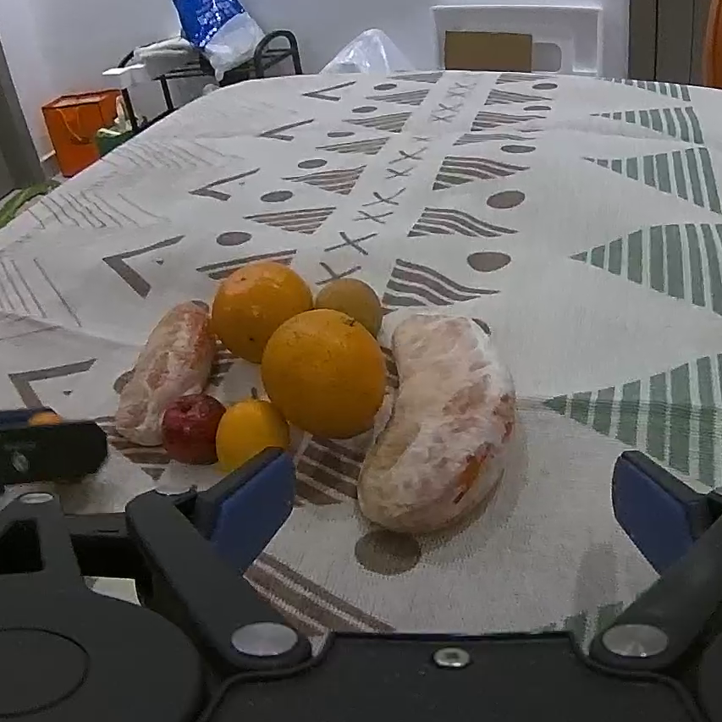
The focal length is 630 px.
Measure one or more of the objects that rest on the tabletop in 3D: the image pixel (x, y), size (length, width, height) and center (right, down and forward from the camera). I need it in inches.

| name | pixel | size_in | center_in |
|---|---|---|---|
| red round fruit | [189, 426] | [0.9, 0.6, 0.7] | [-2.2, 1.0, 8.3] |

